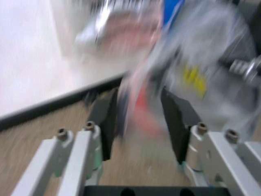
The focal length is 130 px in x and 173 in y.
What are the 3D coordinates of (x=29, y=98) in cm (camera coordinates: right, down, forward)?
(-33.7, 0.1, 43.3)

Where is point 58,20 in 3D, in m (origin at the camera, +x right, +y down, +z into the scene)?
(-0.170, -0.138, 0.309)

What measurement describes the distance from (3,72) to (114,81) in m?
0.355

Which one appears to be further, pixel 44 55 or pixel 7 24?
pixel 44 55

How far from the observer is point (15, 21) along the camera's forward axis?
1.019 ft

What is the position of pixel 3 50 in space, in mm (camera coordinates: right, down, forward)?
(-324, -90, 331)

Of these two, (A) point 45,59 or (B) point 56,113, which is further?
(B) point 56,113

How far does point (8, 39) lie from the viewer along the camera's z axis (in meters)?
0.323

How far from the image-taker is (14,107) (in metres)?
0.426

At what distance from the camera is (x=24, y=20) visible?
31.8 centimetres

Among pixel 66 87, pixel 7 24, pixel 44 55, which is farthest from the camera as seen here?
pixel 66 87

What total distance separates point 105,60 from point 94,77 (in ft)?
0.407

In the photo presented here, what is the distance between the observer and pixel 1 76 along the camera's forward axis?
14.12 inches

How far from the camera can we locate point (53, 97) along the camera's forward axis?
1.561ft

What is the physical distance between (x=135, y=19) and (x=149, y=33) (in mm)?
58

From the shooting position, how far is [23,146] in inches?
17.69

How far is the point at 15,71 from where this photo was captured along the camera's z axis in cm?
36.8

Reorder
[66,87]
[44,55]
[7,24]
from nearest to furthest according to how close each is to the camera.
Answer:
1. [7,24]
2. [44,55]
3. [66,87]

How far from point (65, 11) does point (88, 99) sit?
29.1cm

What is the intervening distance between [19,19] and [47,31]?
0.059 m

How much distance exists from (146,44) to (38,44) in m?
0.317

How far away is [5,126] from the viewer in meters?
0.449

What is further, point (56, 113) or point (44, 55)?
point (56, 113)
